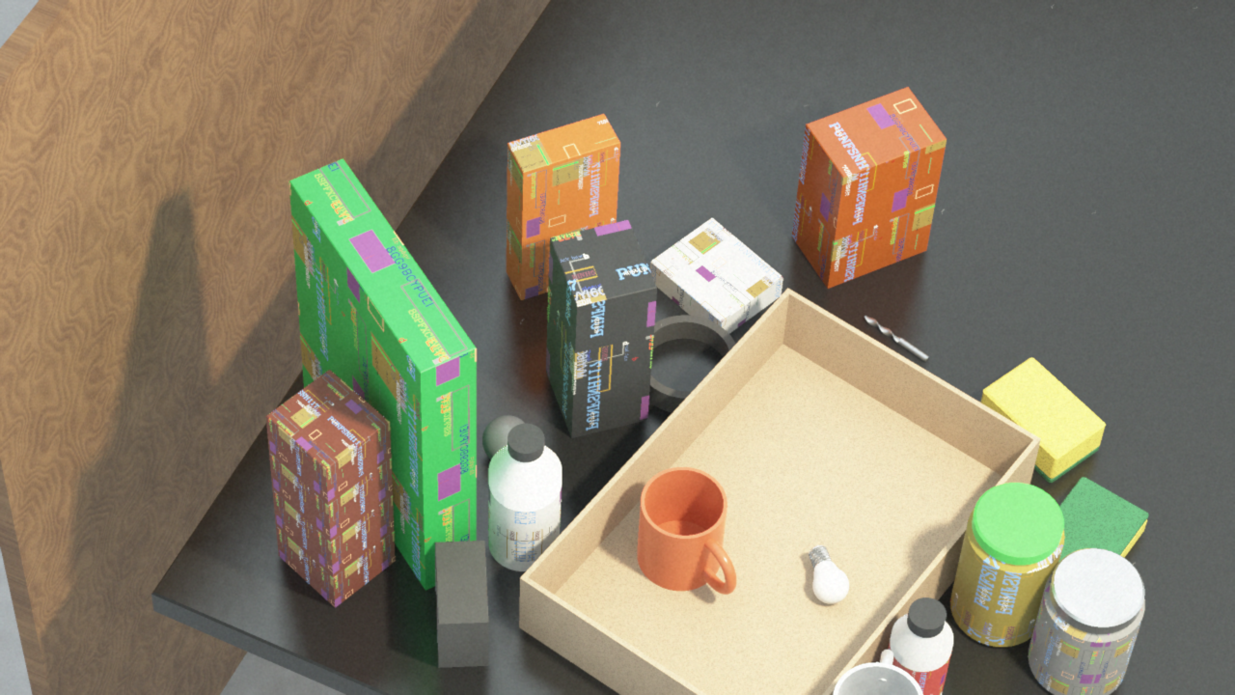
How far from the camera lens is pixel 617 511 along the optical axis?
8.763ft

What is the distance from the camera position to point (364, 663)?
2601mm

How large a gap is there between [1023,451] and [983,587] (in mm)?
168

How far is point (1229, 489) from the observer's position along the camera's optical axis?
2.737 metres

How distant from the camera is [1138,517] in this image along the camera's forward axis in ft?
8.811

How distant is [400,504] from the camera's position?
2.605m

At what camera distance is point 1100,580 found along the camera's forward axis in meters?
2.535

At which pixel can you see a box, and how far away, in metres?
[716, 277], 2.821 metres

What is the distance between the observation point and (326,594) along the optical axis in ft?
8.623

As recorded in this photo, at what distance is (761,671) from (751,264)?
0.408 metres

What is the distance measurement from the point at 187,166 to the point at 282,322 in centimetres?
38.9

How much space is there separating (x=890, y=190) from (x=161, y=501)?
2.405 feet

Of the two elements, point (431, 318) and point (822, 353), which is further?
point (822, 353)

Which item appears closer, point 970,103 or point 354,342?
point 354,342

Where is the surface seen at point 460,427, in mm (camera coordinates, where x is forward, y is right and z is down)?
(2489, -123, 62)

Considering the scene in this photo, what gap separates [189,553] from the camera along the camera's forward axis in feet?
8.727

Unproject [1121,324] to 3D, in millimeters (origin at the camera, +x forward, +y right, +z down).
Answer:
(2842, 452, -20)

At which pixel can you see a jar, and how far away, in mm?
(1087, 624), 2512 mm
